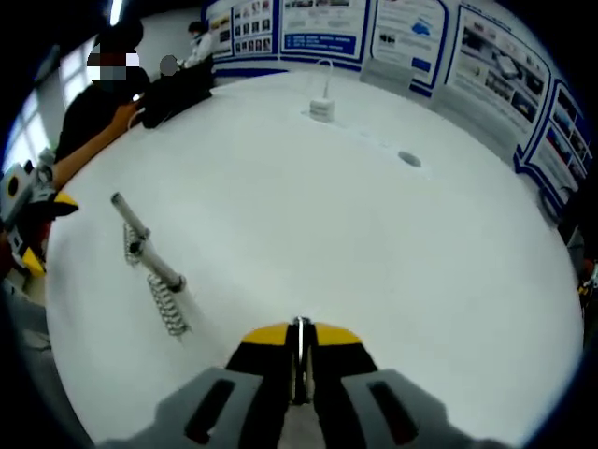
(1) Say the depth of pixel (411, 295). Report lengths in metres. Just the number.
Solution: 0.135
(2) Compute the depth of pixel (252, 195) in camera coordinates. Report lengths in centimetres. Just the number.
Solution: 18.9
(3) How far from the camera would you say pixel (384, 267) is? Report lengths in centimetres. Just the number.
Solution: 14.9
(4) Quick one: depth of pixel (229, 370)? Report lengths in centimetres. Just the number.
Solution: 5.4
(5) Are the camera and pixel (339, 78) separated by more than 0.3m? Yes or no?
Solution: Yes
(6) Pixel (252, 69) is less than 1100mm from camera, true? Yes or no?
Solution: No
